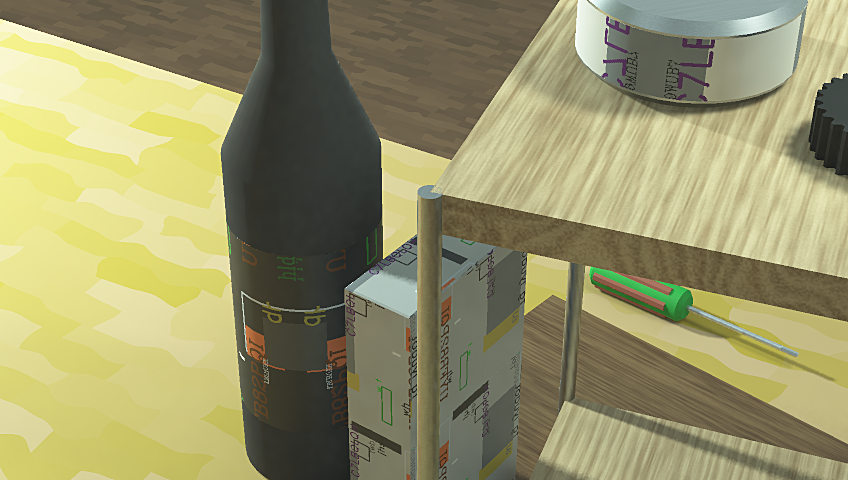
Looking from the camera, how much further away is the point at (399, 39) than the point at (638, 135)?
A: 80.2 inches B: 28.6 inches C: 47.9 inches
A
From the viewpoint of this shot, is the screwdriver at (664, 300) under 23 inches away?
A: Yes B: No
B
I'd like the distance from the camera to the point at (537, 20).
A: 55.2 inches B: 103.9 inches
B
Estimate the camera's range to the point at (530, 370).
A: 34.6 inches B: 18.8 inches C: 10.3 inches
A
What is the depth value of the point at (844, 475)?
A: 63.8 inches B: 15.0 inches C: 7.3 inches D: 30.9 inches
D
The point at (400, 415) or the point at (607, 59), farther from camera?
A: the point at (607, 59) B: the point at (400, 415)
B
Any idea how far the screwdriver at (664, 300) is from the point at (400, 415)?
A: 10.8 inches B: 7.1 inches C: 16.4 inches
A
